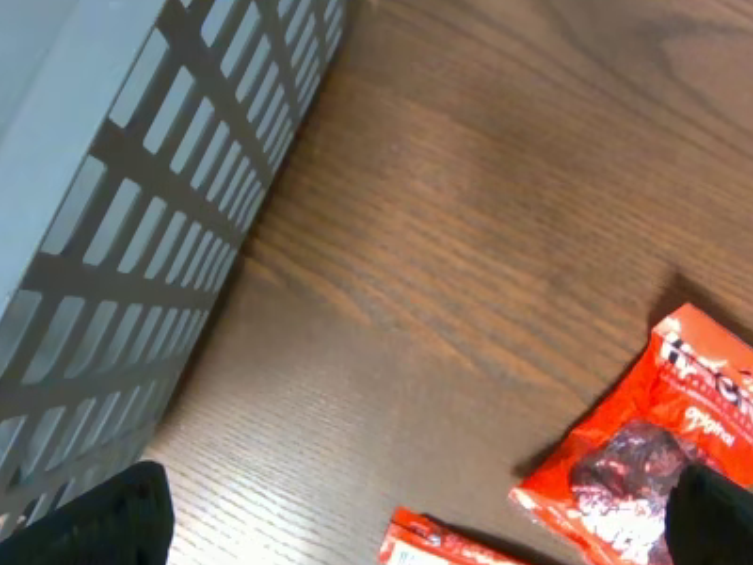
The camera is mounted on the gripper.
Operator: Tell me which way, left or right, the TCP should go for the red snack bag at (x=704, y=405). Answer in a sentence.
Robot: I'm going with right.
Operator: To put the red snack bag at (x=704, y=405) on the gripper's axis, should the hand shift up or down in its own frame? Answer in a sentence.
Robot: In the gripper frame, the vertical direction toward the red snack bag at (x=704, y=405) is down.
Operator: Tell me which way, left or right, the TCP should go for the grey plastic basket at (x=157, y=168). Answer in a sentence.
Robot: I'm going with left.
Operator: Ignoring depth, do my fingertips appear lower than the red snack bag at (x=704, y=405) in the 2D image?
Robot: Yes.
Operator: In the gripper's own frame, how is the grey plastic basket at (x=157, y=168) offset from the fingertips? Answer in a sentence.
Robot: Move 7.8 cm to the left, 2.1 cm up and 11.1 cm forward.
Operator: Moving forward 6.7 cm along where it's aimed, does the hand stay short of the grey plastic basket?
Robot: Yes.
